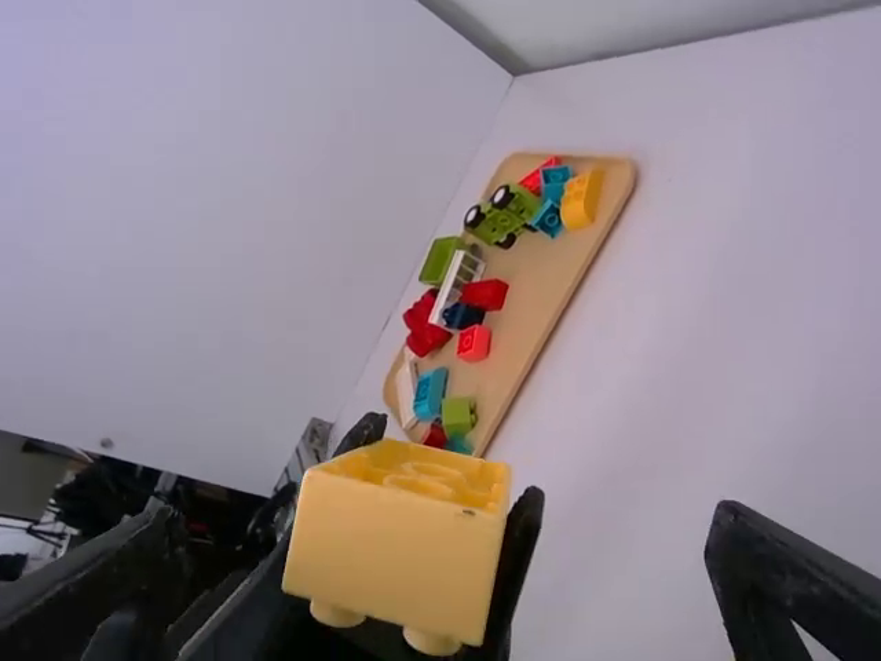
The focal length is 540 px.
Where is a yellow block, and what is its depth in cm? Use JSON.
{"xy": [399, 523], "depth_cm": 7.7}
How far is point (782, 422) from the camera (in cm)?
31.9
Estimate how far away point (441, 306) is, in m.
0.649
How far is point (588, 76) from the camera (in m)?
0.648
